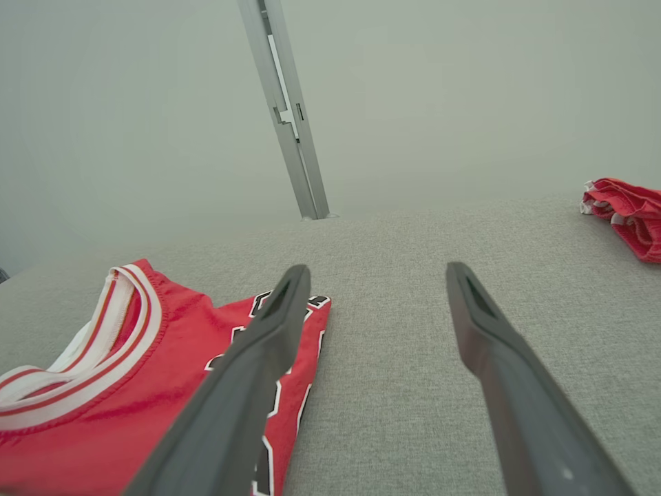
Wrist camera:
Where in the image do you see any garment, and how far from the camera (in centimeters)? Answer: (97, 385), 24 centimetres
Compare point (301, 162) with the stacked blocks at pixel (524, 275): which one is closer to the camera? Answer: No stacked blocks in view, so I can't say.
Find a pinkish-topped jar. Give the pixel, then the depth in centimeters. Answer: I can't answer that: there isn't a pinkish-topped jar in the photo.
